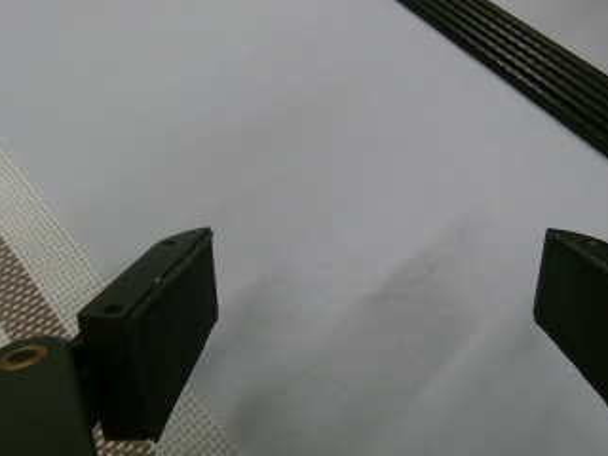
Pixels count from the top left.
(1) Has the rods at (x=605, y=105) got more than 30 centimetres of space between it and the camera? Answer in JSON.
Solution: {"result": false}
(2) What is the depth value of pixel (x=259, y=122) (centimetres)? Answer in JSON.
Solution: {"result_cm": 14.5}
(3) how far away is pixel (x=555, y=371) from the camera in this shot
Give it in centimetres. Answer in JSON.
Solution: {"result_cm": 10.6}
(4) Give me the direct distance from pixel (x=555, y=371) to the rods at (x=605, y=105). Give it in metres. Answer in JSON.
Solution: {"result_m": 0.105}
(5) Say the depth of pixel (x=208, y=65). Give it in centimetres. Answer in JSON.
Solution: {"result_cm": 15.7}
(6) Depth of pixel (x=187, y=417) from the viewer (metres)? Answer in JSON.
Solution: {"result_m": 0.103}
